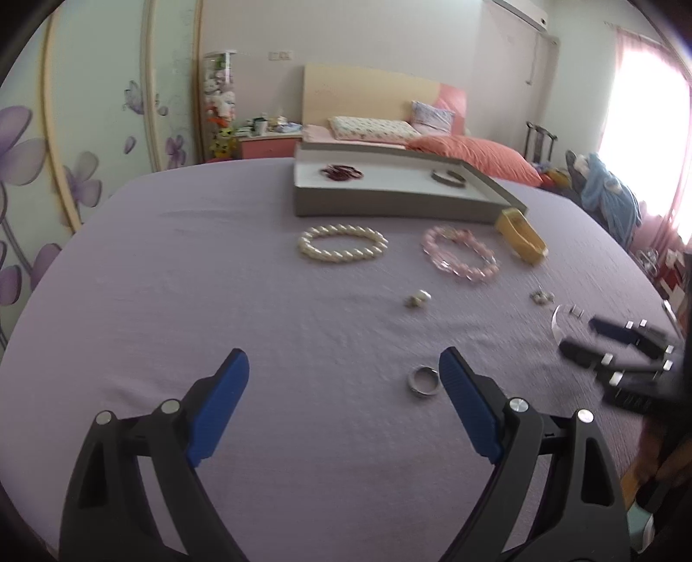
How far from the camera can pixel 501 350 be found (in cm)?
17.3

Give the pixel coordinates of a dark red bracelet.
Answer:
(342,172)

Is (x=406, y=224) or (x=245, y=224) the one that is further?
(x=406, y=224)

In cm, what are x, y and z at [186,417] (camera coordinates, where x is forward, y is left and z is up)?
(6.3, 4.9, -4.2)

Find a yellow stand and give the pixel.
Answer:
(521, 236)

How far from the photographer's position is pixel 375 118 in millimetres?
1932

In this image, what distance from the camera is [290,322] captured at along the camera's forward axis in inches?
7.02

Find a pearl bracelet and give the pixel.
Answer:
(342, 244)

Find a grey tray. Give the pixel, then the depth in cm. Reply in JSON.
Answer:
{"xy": [389, 203], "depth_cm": 28.3}

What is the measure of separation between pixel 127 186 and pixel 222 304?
1.348 ft

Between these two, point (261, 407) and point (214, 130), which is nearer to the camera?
point (261, 407)

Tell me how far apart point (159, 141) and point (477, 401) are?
175.4cm

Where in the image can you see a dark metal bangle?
(449, 177)

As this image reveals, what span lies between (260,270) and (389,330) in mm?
115

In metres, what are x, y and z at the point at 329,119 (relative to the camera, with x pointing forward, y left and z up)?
(1.833, 0.122, 1.302)

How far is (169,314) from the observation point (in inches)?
6.65

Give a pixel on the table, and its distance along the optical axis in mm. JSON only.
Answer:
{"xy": [173, 281], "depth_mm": 194}

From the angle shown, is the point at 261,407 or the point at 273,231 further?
the point at 273,231

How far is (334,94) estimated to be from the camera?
1.739 metres

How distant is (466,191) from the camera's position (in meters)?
0.402

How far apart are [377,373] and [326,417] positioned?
42 millimetres

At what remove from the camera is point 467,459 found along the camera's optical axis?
4.52 inches

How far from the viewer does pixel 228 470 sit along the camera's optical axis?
102 millimetres
